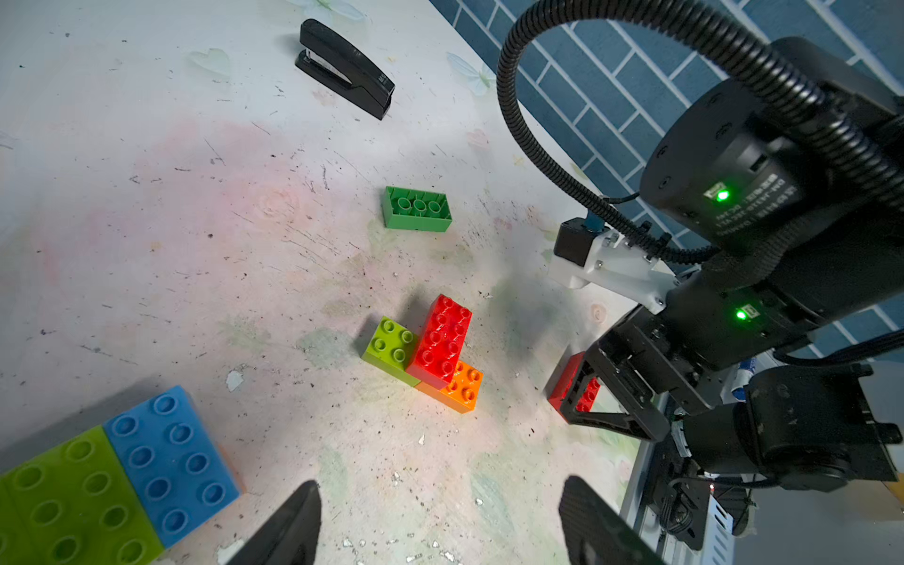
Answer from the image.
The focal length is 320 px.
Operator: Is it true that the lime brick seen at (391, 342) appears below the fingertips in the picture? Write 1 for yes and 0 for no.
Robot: 0.
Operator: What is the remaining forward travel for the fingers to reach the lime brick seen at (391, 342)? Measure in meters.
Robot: Approx. 0.142 m.
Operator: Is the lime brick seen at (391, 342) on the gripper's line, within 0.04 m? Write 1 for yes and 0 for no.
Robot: 0
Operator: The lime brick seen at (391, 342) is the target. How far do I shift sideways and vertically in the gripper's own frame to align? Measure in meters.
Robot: Move 0.039 m to the left and 0.047 m down.
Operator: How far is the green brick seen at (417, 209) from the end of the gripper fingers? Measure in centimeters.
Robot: That's about 24.6 cm.
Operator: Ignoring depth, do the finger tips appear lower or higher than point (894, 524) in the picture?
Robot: The finger tips are higher in the picture.
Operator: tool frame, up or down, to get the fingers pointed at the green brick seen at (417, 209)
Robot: Move up.
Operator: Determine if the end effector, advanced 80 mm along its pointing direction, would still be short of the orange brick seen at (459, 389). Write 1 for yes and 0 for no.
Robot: 1
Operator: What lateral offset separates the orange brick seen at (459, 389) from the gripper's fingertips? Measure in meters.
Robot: I'd say 0.014 m to the right.
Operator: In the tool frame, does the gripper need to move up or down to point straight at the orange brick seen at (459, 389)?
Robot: It's down.
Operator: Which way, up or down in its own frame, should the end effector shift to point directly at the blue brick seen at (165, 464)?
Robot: Move the gripper down.
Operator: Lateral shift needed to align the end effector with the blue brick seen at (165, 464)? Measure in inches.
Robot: Roughly 5.2 in to the left.
